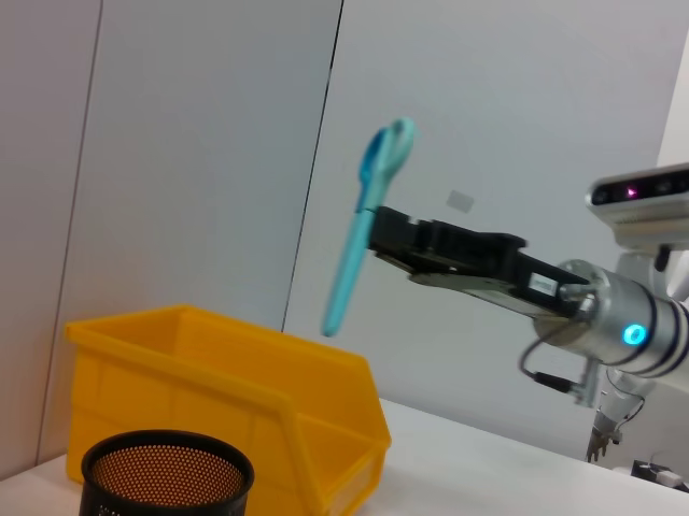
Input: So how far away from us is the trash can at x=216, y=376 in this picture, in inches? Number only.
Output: 16.6
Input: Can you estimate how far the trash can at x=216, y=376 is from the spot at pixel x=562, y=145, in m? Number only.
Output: 0.507
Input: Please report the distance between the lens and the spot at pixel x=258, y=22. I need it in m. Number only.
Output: 0.655
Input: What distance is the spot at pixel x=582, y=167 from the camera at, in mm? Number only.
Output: 740
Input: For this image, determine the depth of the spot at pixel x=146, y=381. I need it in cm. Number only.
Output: 44.5
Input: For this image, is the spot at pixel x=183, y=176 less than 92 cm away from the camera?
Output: Yes
